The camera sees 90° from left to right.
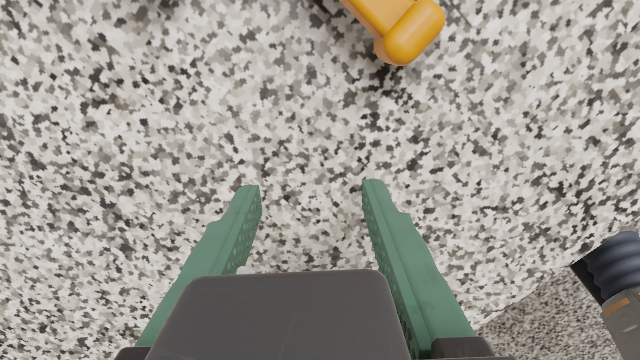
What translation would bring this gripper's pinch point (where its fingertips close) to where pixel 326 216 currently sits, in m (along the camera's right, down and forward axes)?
(0.009, 0.018, 0.062)

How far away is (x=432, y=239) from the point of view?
0.782 ft

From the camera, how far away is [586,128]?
0.677 feet

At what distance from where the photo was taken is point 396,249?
107 mm

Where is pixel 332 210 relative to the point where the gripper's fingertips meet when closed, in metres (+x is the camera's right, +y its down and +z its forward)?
(0.013, 0.013, 0.060)

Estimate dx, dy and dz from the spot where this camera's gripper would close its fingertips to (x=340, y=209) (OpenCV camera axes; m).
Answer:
(0.019, 0.012, 0.060)

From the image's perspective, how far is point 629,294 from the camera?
19.82 inches

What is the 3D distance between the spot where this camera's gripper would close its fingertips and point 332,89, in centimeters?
7.0

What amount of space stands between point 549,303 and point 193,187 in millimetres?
1655

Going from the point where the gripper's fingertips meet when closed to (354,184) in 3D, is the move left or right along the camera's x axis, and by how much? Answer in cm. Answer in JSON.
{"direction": "right", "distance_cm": 2.8}

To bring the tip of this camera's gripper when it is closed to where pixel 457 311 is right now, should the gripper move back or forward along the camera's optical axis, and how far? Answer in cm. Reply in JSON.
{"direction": "back", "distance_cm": 8.7}

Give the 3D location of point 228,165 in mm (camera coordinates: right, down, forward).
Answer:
(-61, -10, 214)

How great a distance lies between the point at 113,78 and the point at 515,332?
1.759 meters

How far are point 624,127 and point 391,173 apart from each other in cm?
15.1

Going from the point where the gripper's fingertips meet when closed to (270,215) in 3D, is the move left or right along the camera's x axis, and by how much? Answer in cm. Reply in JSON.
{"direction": "left", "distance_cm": 3.1}

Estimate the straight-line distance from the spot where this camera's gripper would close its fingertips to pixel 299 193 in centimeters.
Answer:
5.5

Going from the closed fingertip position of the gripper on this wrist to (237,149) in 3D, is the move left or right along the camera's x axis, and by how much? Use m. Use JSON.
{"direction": "left", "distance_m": 0.050}

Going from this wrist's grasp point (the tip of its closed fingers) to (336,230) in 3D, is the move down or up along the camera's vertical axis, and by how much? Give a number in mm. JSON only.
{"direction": "down", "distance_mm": 28}

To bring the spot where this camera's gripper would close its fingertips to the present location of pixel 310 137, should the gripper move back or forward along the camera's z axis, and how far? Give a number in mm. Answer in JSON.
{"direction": "forward", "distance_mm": 39}

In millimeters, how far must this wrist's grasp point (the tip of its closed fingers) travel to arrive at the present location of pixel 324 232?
74
